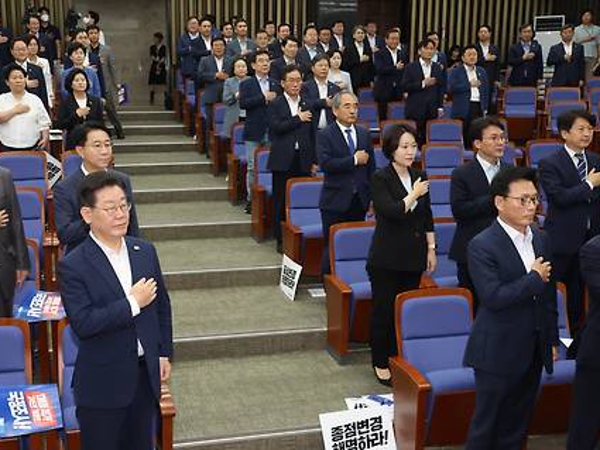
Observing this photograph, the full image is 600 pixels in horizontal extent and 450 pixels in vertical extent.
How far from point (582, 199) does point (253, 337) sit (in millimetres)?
1915

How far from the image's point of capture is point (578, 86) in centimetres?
1002

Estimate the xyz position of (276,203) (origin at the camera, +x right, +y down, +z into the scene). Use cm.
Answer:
(-18, -15, 579)

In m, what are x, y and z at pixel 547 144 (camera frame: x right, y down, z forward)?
(2.01, -0.66, 6.67)

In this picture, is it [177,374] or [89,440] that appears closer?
[89,440]

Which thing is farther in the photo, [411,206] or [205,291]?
[205,291]

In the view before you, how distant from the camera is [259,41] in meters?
8.37

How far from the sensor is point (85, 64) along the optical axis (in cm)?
748

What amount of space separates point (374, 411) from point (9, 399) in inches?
61.4

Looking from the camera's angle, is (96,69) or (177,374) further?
(96,69)

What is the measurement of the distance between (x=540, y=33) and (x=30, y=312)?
34.1 feet

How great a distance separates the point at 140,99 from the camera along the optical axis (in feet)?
36.6

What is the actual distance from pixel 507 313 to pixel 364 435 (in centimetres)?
86

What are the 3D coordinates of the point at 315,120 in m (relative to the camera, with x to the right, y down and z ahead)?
(0.11, -0.74, 5.68)

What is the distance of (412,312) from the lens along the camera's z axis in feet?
12.1

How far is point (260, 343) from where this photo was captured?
15.0 feet

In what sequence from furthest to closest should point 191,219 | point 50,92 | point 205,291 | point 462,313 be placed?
point 50,92 → point 191,219 → point 205,291 → point 462,313

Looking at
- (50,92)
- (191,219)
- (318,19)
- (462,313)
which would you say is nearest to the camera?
(462,313)

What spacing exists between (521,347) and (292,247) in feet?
7.78

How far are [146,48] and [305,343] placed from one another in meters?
7.73

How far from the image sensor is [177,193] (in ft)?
22.1

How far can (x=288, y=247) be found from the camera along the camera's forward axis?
210 inches

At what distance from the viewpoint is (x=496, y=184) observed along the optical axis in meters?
3.15
